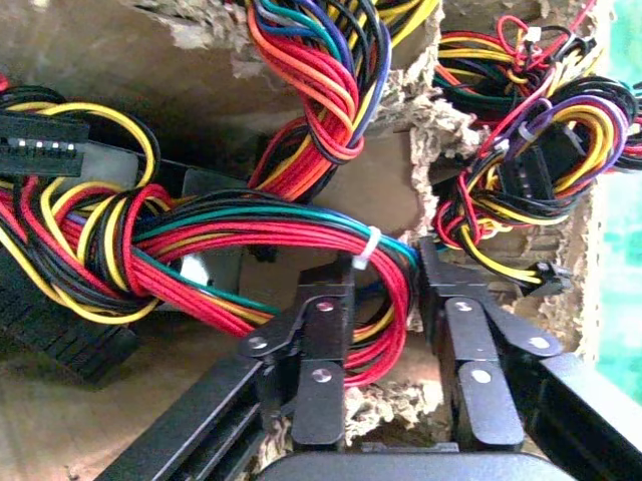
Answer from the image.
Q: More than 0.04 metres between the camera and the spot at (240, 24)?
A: yes
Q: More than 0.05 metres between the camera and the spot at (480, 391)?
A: yes
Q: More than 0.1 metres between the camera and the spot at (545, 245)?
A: yes
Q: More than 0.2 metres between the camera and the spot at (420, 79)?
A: no
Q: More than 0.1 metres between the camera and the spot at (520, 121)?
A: yes
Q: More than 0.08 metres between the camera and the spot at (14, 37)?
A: yes
